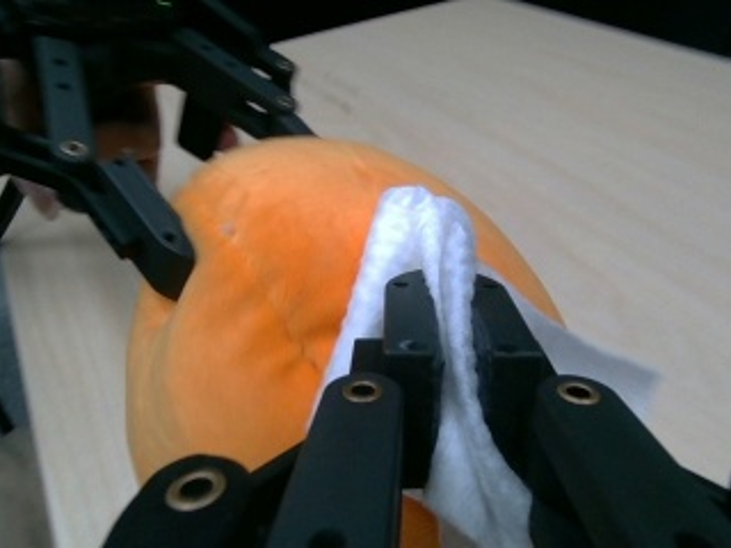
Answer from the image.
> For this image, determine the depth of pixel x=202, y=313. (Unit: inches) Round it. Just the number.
5
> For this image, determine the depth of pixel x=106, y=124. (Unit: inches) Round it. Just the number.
8
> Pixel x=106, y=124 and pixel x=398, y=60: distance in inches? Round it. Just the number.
15
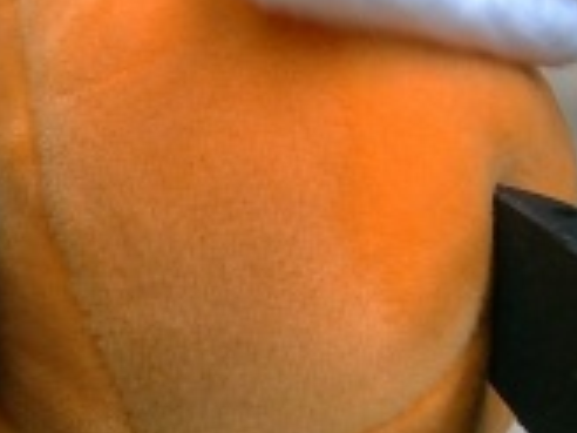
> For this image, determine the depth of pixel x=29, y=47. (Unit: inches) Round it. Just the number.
3
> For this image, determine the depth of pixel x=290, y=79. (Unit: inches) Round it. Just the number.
3
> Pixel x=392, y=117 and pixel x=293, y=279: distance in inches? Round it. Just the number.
1
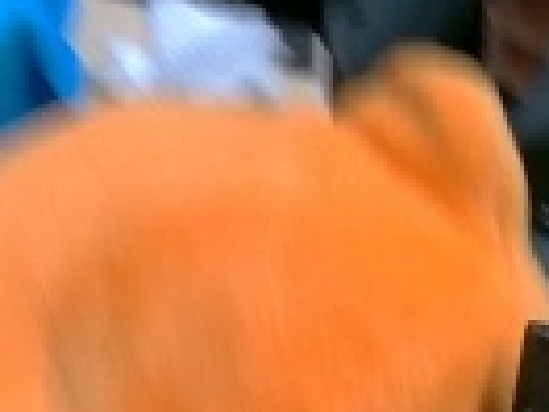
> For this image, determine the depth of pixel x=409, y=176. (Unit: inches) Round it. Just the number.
4
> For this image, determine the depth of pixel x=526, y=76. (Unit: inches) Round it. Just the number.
9
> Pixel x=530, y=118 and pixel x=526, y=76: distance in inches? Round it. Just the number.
4
